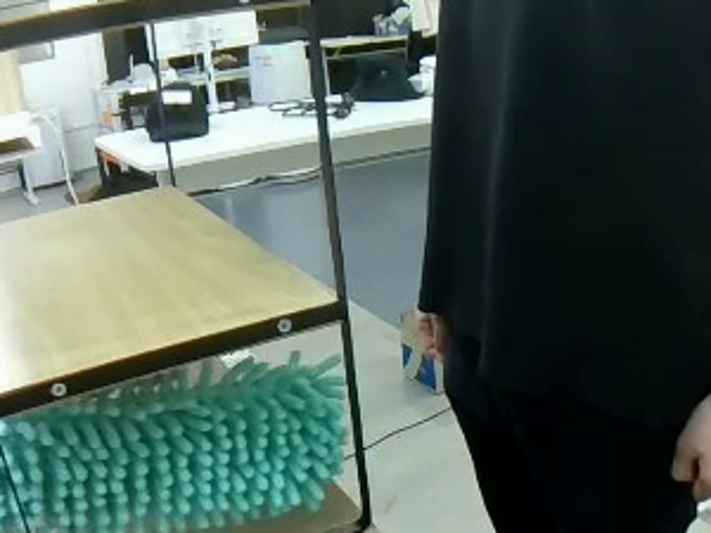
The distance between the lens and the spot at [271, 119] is 2308 millimetres.
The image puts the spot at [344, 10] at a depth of 7275 millimetres.
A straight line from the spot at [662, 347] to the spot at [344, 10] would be 7040 millimetres long.
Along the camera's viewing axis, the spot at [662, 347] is 635 millimetres out.
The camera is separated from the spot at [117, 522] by 476 millimetres.
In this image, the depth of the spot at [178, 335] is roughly 461 millimetres.
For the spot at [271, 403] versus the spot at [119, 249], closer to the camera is the spot at [271, 403].
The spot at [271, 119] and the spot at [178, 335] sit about 1903 millimetres from each other.
